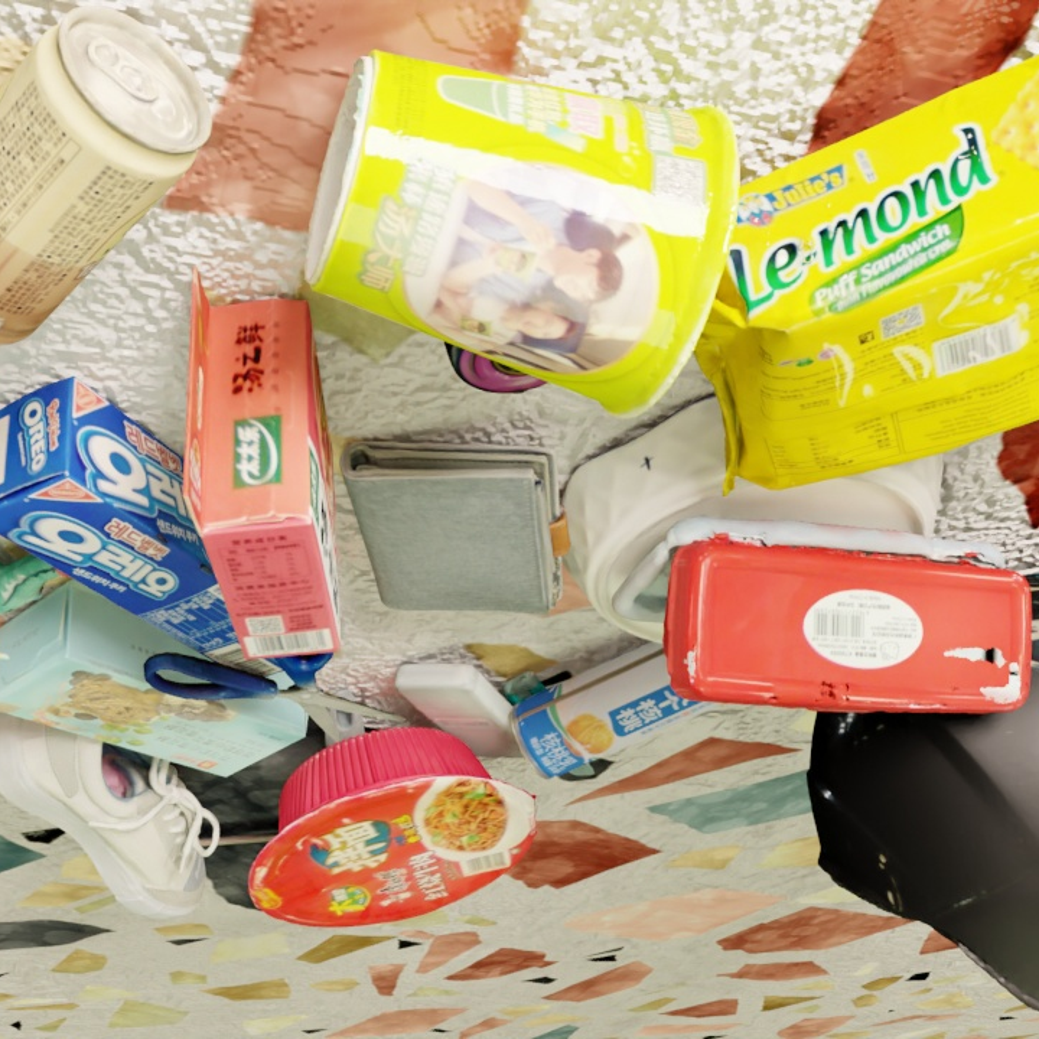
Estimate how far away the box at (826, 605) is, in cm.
66.8
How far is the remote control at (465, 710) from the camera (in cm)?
86.2
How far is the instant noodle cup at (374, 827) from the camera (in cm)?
87.6
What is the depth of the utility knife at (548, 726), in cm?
92.0
